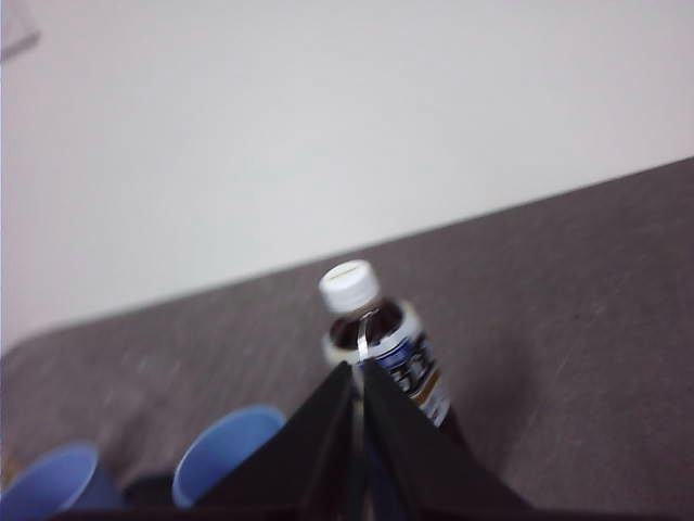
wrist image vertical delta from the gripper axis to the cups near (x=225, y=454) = 0.203 m down
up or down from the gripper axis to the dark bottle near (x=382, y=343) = down
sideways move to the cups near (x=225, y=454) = 0.101 m left
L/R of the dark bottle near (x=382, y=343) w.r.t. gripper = right
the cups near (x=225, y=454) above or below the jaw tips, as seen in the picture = below
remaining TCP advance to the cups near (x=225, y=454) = 0.193 m
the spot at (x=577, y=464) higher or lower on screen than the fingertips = lower
